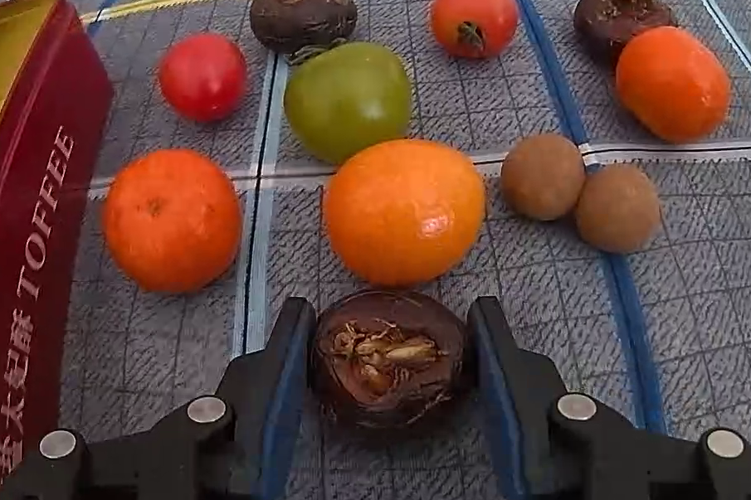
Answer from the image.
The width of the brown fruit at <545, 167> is 2 cm.
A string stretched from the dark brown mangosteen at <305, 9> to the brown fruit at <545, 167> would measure 10 cm.
